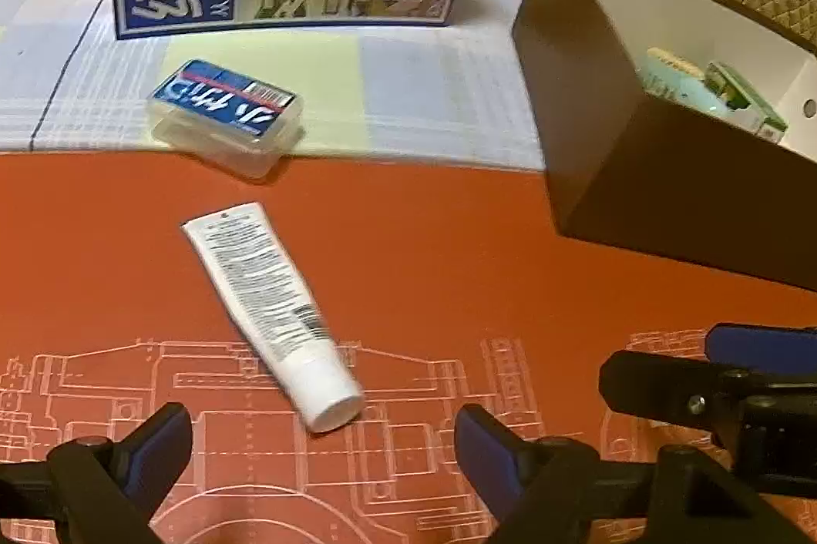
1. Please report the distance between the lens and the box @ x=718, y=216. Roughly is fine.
31 cm
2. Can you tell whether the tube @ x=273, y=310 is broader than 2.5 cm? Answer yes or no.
yes
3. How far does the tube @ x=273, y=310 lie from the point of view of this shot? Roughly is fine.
27 cm
